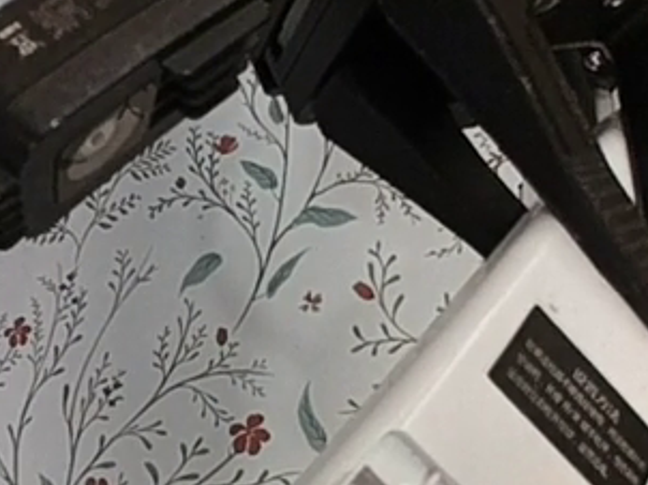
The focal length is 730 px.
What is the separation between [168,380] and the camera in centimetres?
32.3

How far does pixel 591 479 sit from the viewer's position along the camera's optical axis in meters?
0.109

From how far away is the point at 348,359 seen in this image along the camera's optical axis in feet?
1.089

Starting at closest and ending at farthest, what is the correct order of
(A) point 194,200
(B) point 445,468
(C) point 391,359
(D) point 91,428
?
(B) point 445,468
(D) point 91,428
(C) point 391,359
(A) point 194,200

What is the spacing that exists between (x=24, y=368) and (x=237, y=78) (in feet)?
0.824

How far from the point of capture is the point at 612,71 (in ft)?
0.466

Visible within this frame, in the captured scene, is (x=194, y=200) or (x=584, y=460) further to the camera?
(x=194, y=200)

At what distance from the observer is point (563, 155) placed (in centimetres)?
11.6

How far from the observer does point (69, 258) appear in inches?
13.70

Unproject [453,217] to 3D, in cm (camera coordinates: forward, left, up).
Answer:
(14.4, -2.6, 0.5)

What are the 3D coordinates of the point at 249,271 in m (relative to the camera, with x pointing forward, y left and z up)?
(0.350, 0.035, -0.014)

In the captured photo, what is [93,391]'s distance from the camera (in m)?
0.318

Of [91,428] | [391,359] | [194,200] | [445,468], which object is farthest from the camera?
[194,200]

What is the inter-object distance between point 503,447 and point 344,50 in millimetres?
80

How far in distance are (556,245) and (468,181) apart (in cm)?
2.6

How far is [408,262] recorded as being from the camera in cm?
35.6

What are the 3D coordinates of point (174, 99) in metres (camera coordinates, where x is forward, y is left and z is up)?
(0.117, 0.024, 0.024)

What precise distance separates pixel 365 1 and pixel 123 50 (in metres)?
0.050

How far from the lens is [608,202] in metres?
0.118

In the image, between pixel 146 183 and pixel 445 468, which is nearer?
pixel 445 468

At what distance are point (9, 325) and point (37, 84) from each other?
10.73 inches

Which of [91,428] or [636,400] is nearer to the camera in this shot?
[636,400]

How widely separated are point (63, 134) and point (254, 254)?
0.858 ft
